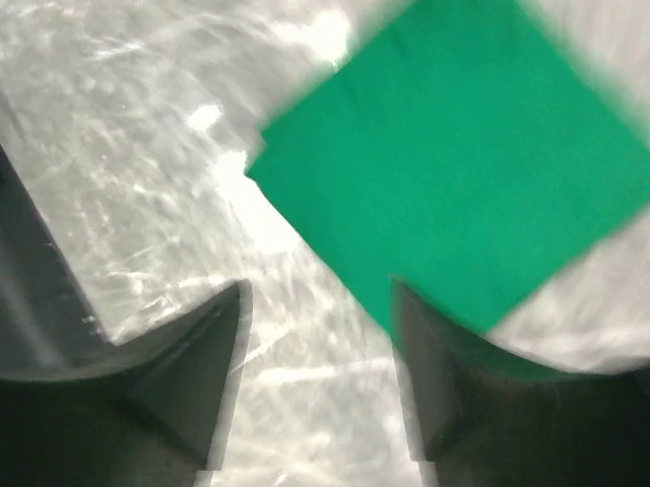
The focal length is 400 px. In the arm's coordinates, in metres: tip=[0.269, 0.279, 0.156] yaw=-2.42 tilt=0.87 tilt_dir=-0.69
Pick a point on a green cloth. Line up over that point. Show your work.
Green cloth: at (454, 164)
Going straight down, the gripper lands at: (363, 263)
Gap right in the image ~ 0.060 m
Gap up in the image ~ 0.065 m
Image right, in the arm's axes = (cos(yaw), sin(yaw)) = (cos(-2.42), sin(-2.42)) = (-0.751, -0.661)
Image up, in the arm's axes = (-sin(yaw), cos(yaw)) = (0.661, -0.751)
Move = gap right * image right + gap up * image up = 0.060 * (-0.751, -0.661) + 0.065 * (0.661, -0.751) = (-0.002, -0.088) m
New position = tip + move = (0.269, 0.279) + (-0.002, -0.088) = (0.267, 0.191) m
Length of the move = sqrt((-0.002)**2 + (-0.088)**2) = 0.088 m
Lined up already (within 0.02 m)? 0.088 >= 0.02, so no
